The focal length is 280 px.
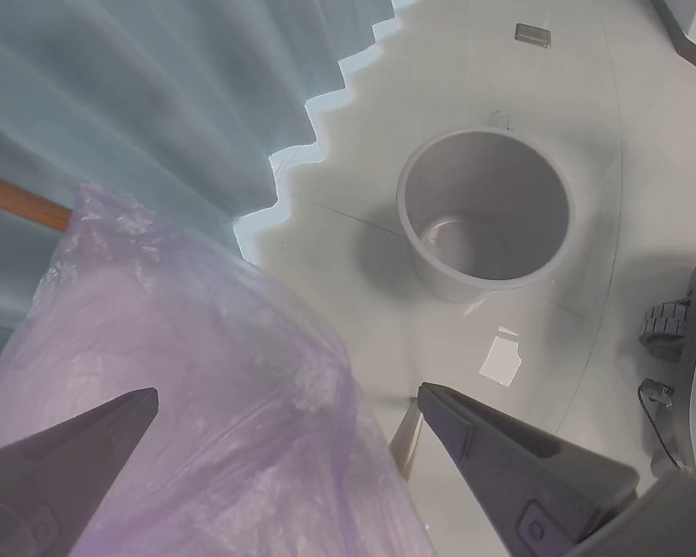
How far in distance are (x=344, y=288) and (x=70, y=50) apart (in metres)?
0.64

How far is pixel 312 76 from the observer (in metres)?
0.66

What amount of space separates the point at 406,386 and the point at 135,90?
2.234 ft

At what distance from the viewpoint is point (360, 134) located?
702 millimetres

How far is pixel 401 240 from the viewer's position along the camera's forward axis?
2.000 feet

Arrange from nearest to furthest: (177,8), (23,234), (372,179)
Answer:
(23,234) < (177,8) < (372,179)

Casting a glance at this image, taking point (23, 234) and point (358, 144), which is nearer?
point (23, 234)

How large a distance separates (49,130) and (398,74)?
2.838 feet

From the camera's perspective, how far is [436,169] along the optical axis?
0.42 metres

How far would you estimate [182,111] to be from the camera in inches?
13.24

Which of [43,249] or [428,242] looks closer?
[43,249]

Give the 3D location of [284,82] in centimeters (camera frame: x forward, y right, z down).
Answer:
(48.7, -11.4, -40.4)

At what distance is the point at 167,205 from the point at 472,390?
2.178ft

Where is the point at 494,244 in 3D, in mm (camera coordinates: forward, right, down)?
(523, 284, -60)

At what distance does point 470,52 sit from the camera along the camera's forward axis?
2.238ft

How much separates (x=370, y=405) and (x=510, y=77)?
0.90 m

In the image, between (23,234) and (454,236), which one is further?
(454,236)

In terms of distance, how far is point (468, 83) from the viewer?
65.9 cm

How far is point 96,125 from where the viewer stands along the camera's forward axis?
28.2cm

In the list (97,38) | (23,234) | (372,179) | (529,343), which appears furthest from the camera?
(372,179)

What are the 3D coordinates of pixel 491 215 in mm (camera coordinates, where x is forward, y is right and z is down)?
(504, 271, -110)

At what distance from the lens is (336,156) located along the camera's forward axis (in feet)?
2.31

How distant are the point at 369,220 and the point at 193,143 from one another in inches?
15.98
